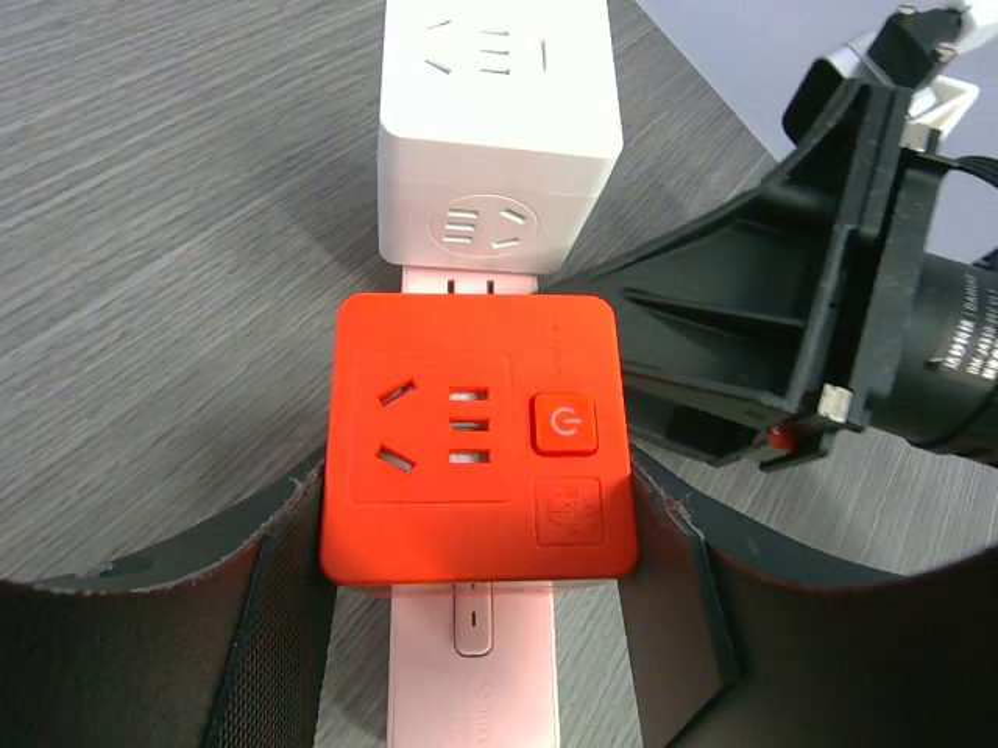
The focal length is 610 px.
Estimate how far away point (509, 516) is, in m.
0.115
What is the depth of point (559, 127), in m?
0.144
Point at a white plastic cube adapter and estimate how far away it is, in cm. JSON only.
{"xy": [501, 139], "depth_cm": 14.1}
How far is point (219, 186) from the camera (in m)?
0.206
